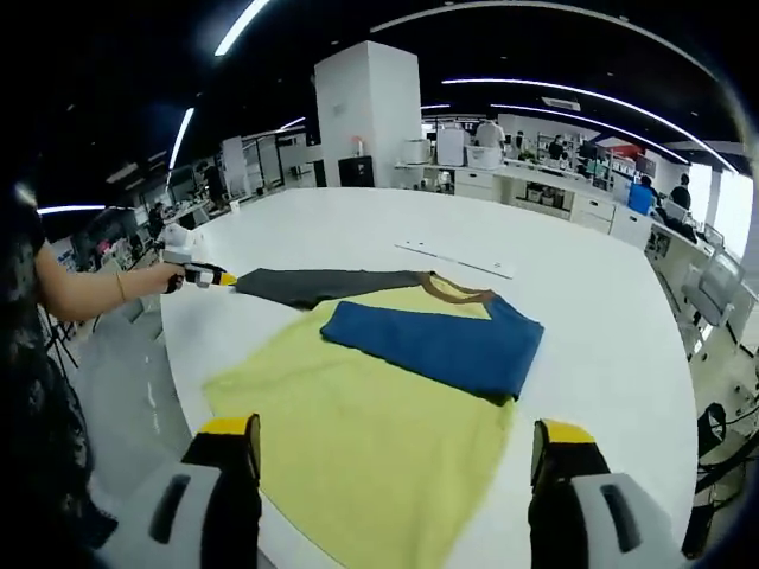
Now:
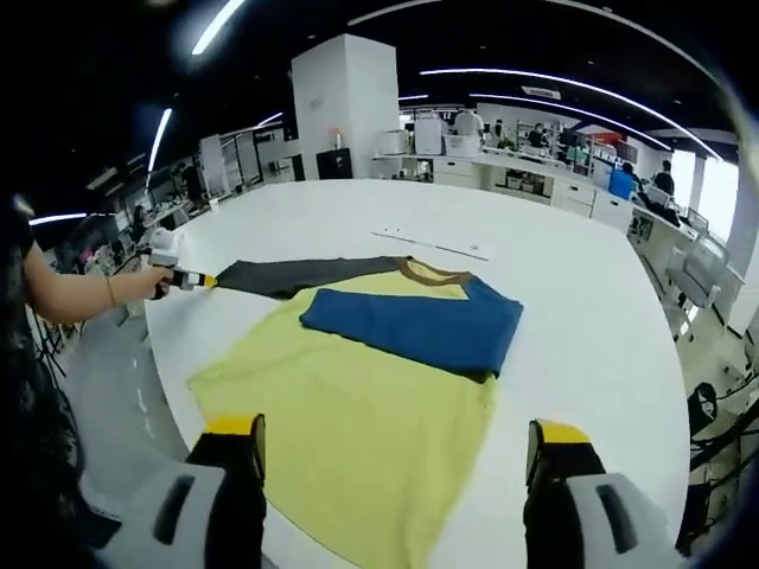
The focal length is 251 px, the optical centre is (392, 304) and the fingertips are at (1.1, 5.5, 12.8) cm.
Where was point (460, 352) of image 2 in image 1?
[481, 373]
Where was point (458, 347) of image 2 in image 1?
[479, 368]
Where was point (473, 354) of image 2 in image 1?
[493, 376]
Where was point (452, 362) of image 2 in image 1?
[472, 383]
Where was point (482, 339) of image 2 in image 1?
[502, 361]
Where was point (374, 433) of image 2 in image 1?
[390, 450]
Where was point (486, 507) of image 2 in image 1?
[501, 523]
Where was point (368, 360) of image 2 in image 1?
[388, 377]
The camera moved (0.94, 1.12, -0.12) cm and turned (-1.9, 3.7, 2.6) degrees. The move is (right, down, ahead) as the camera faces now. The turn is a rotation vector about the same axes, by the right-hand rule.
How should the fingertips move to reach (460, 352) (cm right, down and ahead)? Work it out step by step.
Same point in image 1: (481, 373)
Lens distortion: small
With the camera's turn undone = (481, 373) rotated by (1.9, -3.7, -2.6) degrees = (465, 359)
Disparity in y = 359 - 352 = 7 px, too small to triangulate
Depth: about 29.5 cm
Right of the camera: about 8.4 cm
Down from the camera: about 5.9 cm
From the fingertips = (right, down, depth) - fingertips = (8.4, 5.9, 29.5) - (1.1, 5.5, 12.8) = (7.3, 0.4, 16.7) cm
If I closed now, would that point be between the fingertips? no
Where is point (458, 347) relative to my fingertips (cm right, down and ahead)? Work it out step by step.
Same point in image 1: (479, 368)
Lens distortion: small
With the camera's turn undone = (479, 368) rotated by (1.9, -3.7, -2.6) degrees = (463, 354)
Disparity in y = 354 - 347 = 7 px, too small to triangulate
Depth: about 30.1 cm
Right of the camera: about 8.2 cm
Down from the camera: about 5.4 cm
From the fingertips = (right, down, depth) - fingertips = (8.2, 5.4, 30.1) - (1.1, 5.5, 12.8) = (7.1, -0.1, 17.3) cm
If I closed now, would that point be between the fingertips? no
